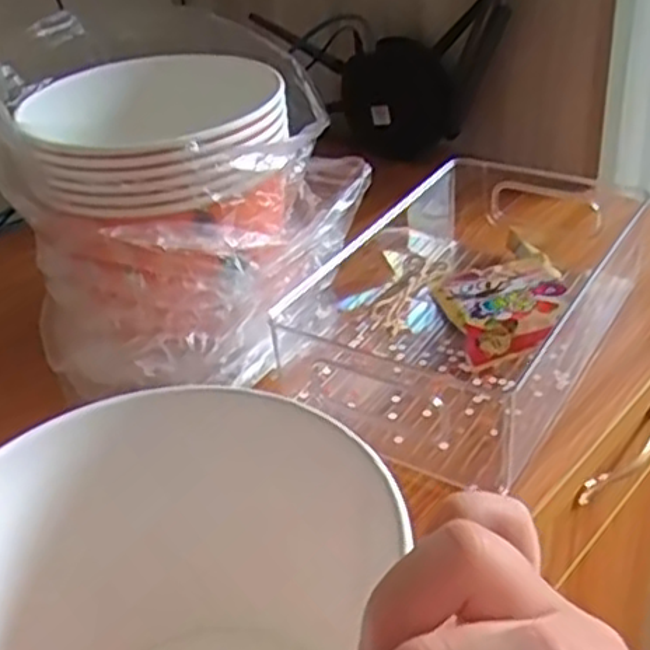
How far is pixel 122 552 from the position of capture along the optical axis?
337 mm

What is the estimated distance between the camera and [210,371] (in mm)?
491

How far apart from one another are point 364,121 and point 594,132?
0.732 ft

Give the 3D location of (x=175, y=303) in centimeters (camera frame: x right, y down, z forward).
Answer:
(-9.0, -1.3, 49.7)

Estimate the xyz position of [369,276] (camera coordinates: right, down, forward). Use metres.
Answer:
(0.033, -0.036, 0.617)

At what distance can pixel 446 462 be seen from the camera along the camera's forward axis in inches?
18.28

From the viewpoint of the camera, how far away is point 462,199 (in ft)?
2.131

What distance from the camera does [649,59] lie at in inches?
27.89

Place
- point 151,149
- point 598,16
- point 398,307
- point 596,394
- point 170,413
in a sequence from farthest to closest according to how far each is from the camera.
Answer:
point 598,16, point 398,307, point 596,394, point 151,149, point 170,413

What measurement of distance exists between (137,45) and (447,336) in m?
0.295

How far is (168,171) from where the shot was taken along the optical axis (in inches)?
16.97

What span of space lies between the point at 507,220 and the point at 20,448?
435mm

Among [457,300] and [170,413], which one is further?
[457,300]

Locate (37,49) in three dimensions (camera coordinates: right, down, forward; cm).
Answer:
(-19.3, -18.4, 54.7)

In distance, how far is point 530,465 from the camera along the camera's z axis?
46.9cm

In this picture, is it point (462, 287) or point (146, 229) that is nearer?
point (146, 229)

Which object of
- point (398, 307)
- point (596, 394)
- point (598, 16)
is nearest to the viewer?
point (596, 394)

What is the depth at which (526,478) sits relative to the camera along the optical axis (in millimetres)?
464

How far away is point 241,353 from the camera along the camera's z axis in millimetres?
506

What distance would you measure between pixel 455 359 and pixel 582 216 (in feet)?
0.519

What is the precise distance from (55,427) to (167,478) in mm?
49

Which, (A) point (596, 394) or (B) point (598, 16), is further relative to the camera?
(B) point (598, 16)

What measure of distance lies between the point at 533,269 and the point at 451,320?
0.243 feet
